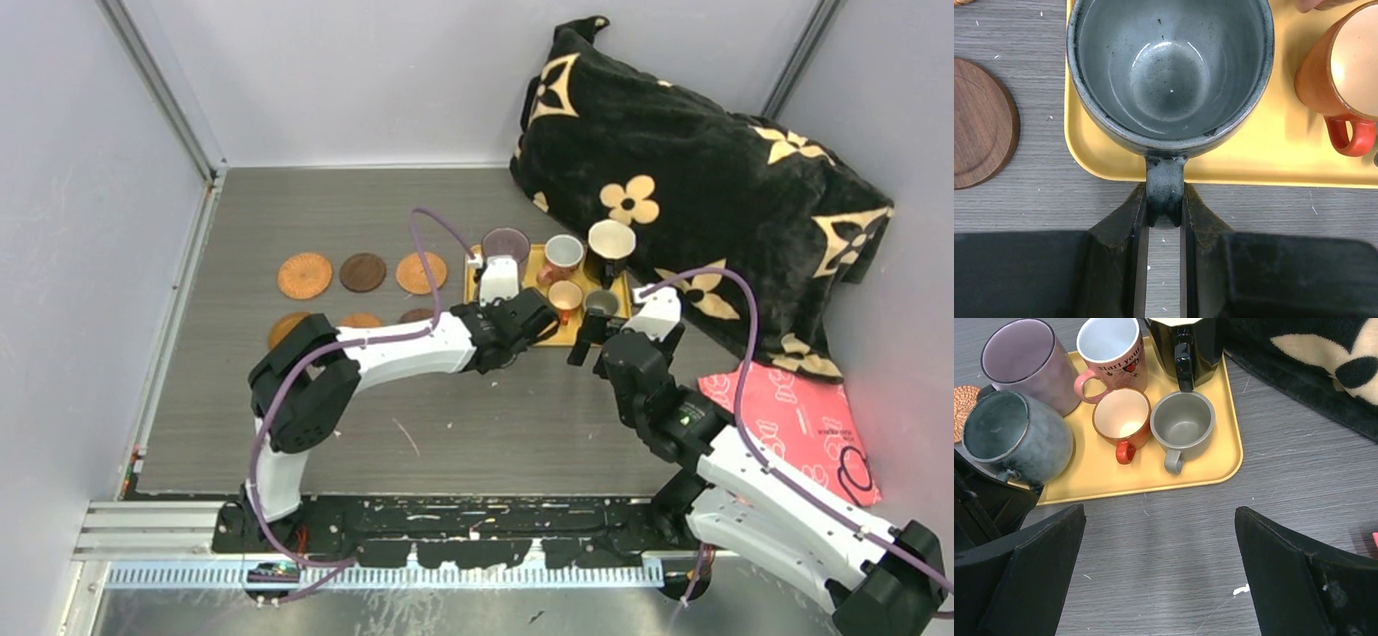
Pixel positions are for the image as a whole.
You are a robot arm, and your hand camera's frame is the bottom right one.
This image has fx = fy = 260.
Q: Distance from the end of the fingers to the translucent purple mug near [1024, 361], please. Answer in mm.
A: about 296 millimetres
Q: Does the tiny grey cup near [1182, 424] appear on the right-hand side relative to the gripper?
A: yep
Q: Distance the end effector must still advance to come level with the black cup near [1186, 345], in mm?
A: about 160 millimetres
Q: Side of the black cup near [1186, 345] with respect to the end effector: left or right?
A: right
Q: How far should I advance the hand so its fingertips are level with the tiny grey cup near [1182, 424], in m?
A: about 0.167 metres
